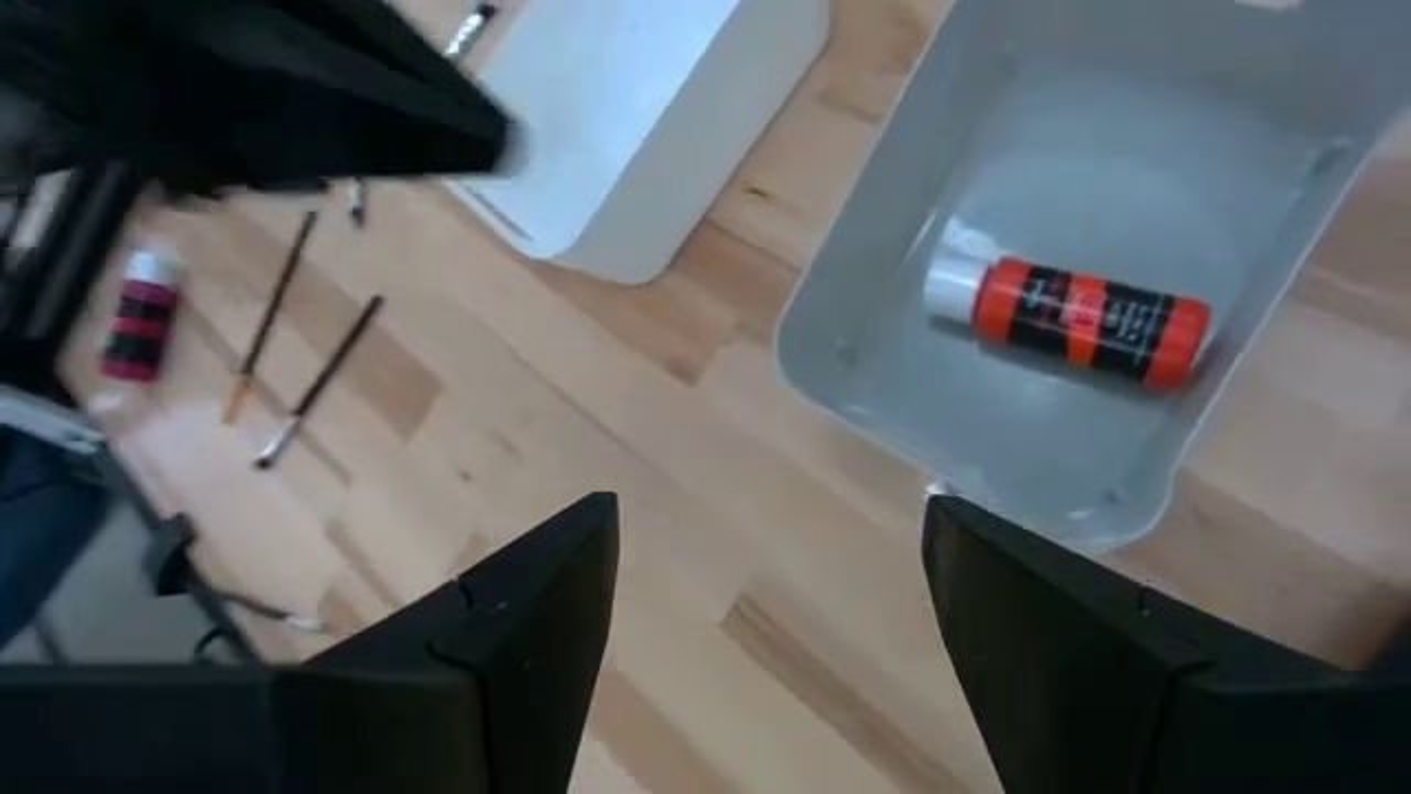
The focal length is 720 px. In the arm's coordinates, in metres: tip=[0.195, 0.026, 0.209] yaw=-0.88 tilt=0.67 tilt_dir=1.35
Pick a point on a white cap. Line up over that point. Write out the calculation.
White cap: pixel (957, 272)
Where the gripper would land: (960, 518)
Offset right in the image ≈ 0.008 m
Offset up in the image ≈ 0.100 m
Image right, in the arm's axes = (cos(yaw), sin(yaw)) = (cos(-0.88), sin(-0.88)) = (0.637, -0.771)
Image up, in the arm's axes = (-sin(yaw), cos(yaw)) = (0.771, 0.637)
Move = offset right × image right + offset up × image up = 0.008 × (0.637, -0.771) + 0.100 × (0.771, 0.637) = (0.082, 0.058) m
Target = tip + move = (0.195, 0.026) + (0.082, 0.058) = (0.277, 0.084) m
Length of the move = √(0.082² + 0.058²) = 0.100 m
Lined up to begin with (within 0.02 m)? 0.100 ≥ 0.02, so no
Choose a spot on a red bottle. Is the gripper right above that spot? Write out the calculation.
Red bottle: pixel (1125, 329)
Where the gripper would land: (960, 518)
Offset right in the image ≈ 0.066 m
Offset up in the image ≈ 0.069 m
Image right, in the arm's axes = (cos(yaw), sin(yaw)) = (cos(-0.88), sin(-0.88)) = (0.637, -0.771)
Image up, in the arm's axes = (-sin(yaw), cos(yaw)) = (0.771, 0.637)
Move = offset right × image right + offset up × image up = 0.066 × (0.637, -0.771) + 0.069 × (0.771, 0.637) = (0.095, -0.007) m
Target = tip + move = (0.195, 0.026) + (0.095, -0.007) = (0.290, 0.019) m
Length of the move = √(0.095² + (-0.007)²) = 0.095 m
Lined up (within 0.02 m)? 0.095 ≥ 0.02, so no
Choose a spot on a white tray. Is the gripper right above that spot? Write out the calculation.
White tray: pixel (644, 84)
Where the gripper would land: (960, 518)
Offset right in the image ≈ -0.156 m
Offset up in the image ≈ 0.240 m
Image right, in the arm's axes = (cos(yaw), sin(yaw)) = (cos(-0.88), sin(-0.88)) = (0.637, -0.771)
Image up, in the arm's axes = (-sin(yaw), cos(yaw)) = (0.771, 0.637)
Move = offset right × image right + offset up × image up = -0.156 × (0.637, -0.771) + 0.240 × (0.771, 0.637) = (0.086, 0.273) m
Target = tip + move = (0.195, 0.026) + (0.086, 0.273) = (0.281, 0.299) m
Length of the move = √(0.086² + 0.273²) = 0.286 m
Lined up (within 0.02 m)? 0.286 ≥ 0.02, so no
